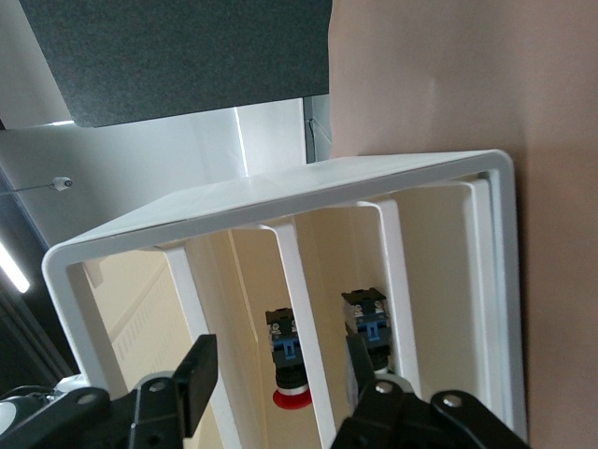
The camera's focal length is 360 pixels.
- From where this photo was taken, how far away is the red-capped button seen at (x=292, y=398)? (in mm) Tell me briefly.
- About 309 mm from the camera.
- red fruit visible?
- no
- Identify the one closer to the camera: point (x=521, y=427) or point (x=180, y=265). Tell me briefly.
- point (x=180, y=265)
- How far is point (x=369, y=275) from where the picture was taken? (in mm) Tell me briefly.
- Approximately 297 mm.
